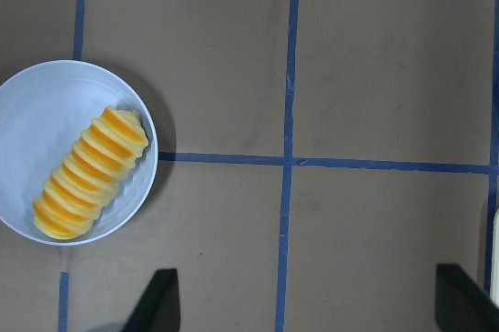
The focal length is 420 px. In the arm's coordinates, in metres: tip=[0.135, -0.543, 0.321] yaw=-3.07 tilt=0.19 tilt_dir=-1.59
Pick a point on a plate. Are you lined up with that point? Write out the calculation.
Plate: at (37, 114)
Going straight down, the gripper lands at: (280, 195)
Error right in the picture ≈ -0.275 m
Error up in the picture ≈ 0.098 m
Picture right, in the arm's axes = (cos(yaw), sin(yaw)) = (cos(-3.07), sin(-3.07)) = (-0.997, -0.072)
Picture up, in the arm's axes = (-sin(yaw), cos(yaw)) = (0.072, -0.997)
Move = error right · picture right + error up · picture up = -0.275 · (-0.997, -0.072) + 0.098 · (0.072, -0.997) = (0.281, -0.078) m
Target = tip + move = (0.135, -0.543) + (0.281, -0.078) = (0.416, -0.621) m
Distance to move = √(0.281² + (-0.078)²) = 0.292 m
Lined up (within 0.02 m)? 0.292 ≥ 0.02, so no
